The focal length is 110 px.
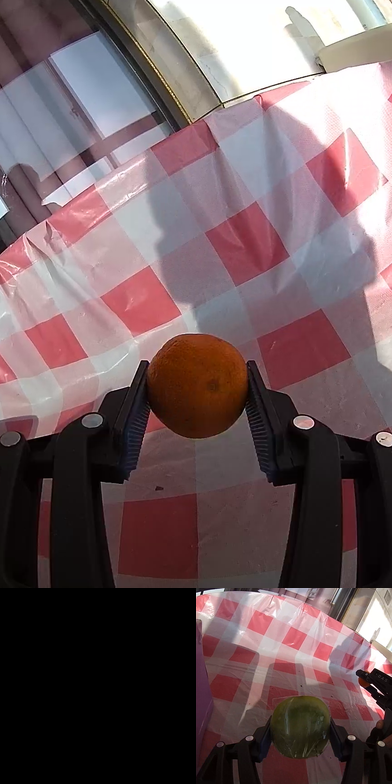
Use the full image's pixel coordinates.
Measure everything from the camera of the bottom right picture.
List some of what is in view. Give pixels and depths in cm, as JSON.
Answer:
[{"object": "orange", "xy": [362, 682], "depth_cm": 21.7}, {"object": "red-and-white checked tablecloth", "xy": [270, 634], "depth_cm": 26.3}]

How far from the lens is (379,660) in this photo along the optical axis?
343 mm

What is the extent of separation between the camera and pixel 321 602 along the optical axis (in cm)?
134.7

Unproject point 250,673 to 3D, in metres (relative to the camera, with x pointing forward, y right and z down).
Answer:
(0.205, -0.089, -0.026)

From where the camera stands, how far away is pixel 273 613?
8.98 inches

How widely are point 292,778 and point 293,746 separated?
61 millimetres

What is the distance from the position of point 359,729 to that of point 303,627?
0.293m

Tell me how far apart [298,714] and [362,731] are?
0.193 m

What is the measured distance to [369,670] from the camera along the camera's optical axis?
0.359 m

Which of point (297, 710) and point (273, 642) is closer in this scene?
point (297, 710)

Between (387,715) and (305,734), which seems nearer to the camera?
(305,734)

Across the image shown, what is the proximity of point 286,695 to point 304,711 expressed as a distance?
0.110 meters

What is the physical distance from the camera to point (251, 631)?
24.3 cm

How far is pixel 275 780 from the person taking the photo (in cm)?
8.3

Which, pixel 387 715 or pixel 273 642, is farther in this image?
pixel 273 642

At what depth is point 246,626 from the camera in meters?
0.232

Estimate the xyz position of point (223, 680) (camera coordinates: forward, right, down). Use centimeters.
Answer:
(16.5, -13.0, -1.1)

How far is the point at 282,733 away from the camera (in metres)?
0.080
